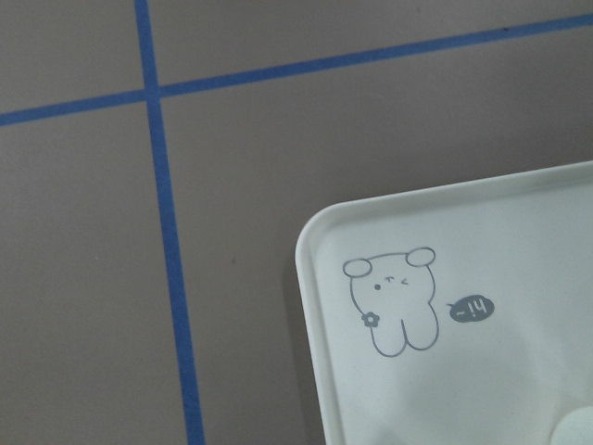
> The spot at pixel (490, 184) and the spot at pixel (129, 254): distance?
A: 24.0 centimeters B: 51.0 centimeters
A
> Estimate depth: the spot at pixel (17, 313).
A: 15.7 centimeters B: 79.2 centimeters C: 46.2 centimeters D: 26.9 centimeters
D
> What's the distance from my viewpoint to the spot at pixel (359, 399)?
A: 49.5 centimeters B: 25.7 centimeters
B
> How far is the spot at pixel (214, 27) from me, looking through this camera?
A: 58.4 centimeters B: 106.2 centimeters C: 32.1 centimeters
C
